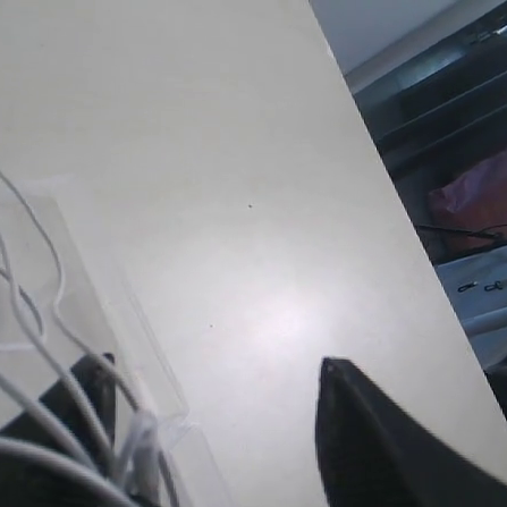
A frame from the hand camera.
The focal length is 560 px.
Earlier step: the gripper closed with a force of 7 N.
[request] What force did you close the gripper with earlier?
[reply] I closed the gripper with a force of 7 N.
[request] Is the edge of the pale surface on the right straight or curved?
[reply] Straight
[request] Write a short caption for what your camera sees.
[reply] A pale, mostly bare surface seen at a tilt, with light cables at the left and a blurry dark shape at the bottom.
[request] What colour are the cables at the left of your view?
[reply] White or light grey
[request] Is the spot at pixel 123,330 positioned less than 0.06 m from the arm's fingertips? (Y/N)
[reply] N
